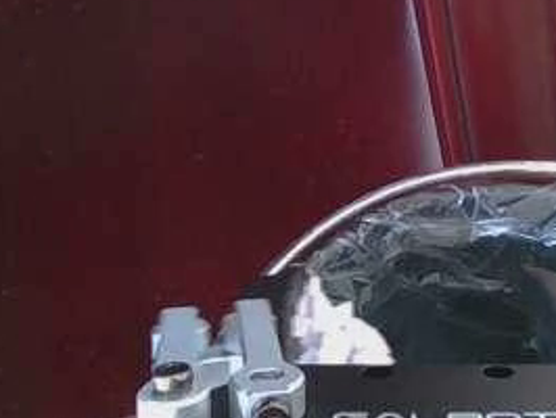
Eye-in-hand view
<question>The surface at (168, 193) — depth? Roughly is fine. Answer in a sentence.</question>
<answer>That's 60 centimeters.</answer>
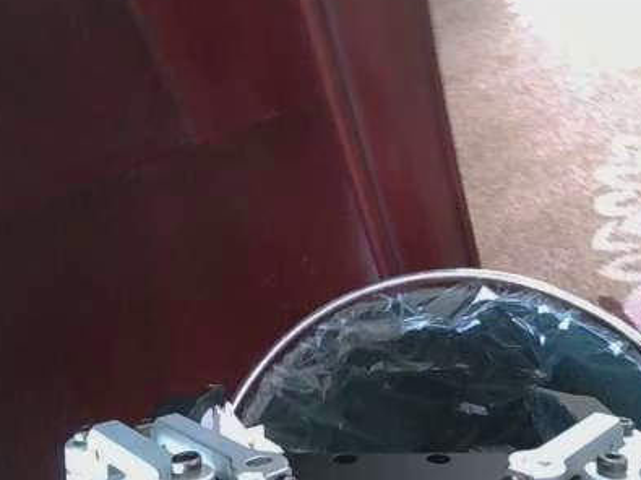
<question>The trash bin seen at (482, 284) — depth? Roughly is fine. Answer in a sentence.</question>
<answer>That's 33 centimeters.</answer>
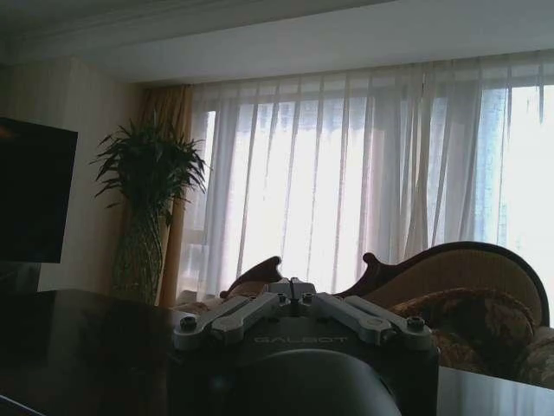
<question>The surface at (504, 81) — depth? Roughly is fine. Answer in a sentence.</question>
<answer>That's 226 centimeters.</answer>
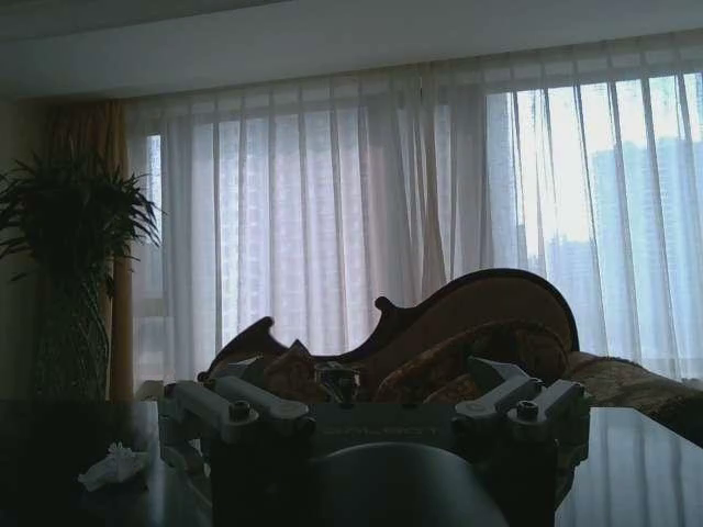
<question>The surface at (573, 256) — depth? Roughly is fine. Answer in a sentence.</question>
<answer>That's 237 centimeters.</answer>
